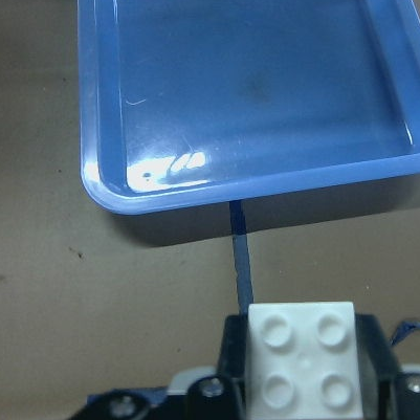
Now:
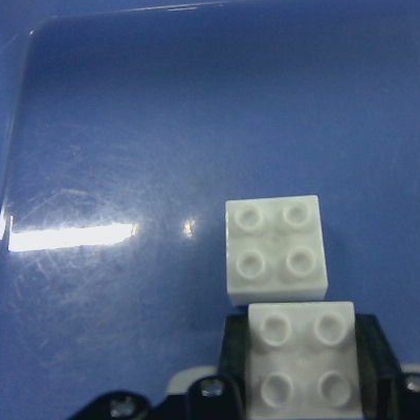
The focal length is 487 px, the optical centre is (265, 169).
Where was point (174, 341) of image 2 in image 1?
[201, 41]
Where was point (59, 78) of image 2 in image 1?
out of view
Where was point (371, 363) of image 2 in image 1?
on the gripper
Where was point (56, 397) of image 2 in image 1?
[155, 60]
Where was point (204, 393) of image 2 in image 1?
on the gripper
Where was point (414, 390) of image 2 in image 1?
on the gripper
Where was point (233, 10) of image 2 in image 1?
out of view
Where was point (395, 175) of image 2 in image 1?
out of view
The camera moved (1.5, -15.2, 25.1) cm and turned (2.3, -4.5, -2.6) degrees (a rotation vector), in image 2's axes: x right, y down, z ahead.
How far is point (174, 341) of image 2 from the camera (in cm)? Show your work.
Match in image 1: (201, 41)
Lens distortion: small
Corrected for the turn = (201, 41) rotated by (-2.3, 4.5, 2.6) degrees = (245, 61)
Shift in y = 61 - 341 = -280 px
Pixels from centre = 61 - 169 = -108 px
Depth = (focal length * move down - pixels from centre * move ahead) / shift = (487 * (-15.2) - (-108) * 25.1) / (-280) = (-7402.4 - (-2710.8)) / (-280) = -4691.6 / (-280) = 16.8 cm
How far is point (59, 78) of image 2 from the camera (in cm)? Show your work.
Match in image 1: out of view, so can't triangulate
Depth by eye ≈ 22.1 cm
